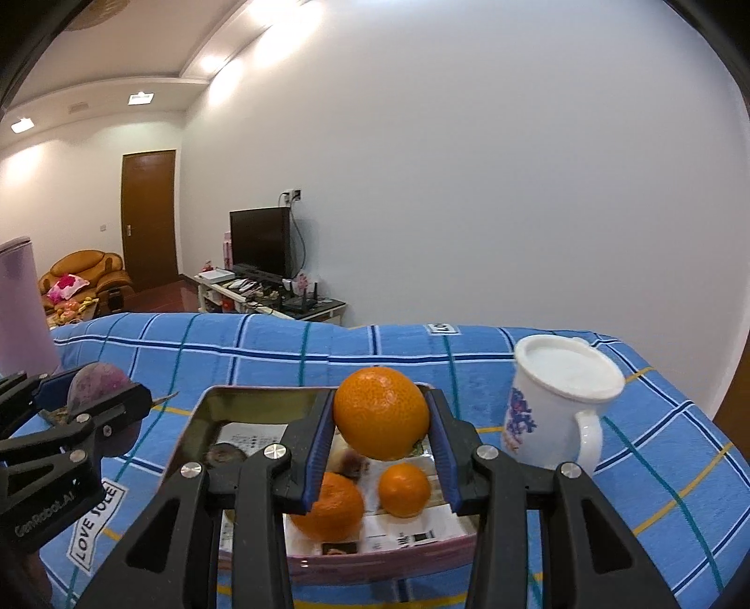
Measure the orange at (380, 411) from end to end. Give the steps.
Real size: about 3.5 cm
Endpoints: (350, 446), (410, 379)
Size in pixels = sqrt((410 - 350)^2 + (446 - 379)^2) = 90 px
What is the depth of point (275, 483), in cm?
6.8
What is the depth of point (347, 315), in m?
1.63
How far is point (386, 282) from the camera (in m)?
1.41
